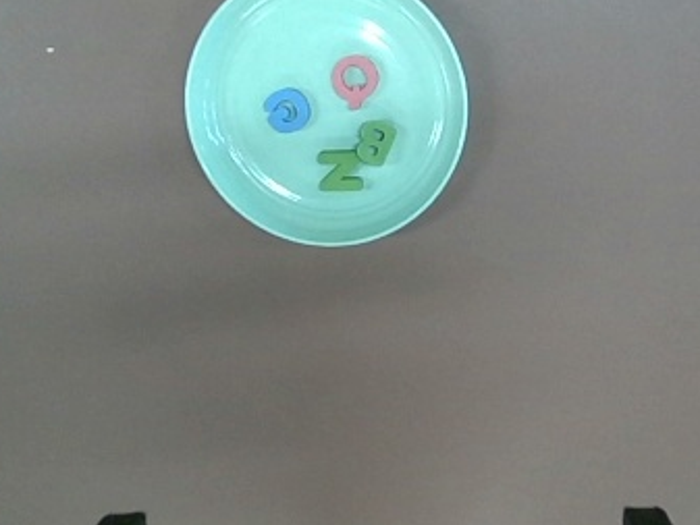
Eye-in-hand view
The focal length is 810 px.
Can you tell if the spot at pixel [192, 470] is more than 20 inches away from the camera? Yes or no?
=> yes
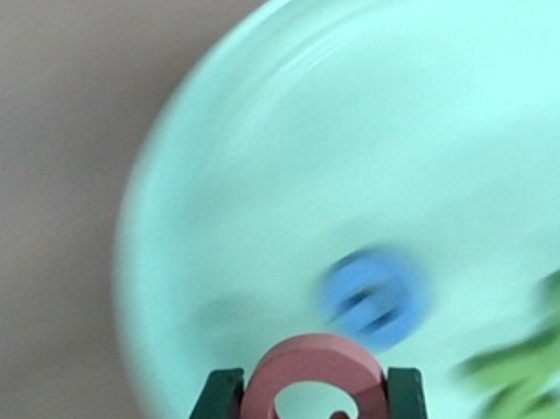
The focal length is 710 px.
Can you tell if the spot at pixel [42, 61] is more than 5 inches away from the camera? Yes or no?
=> yes
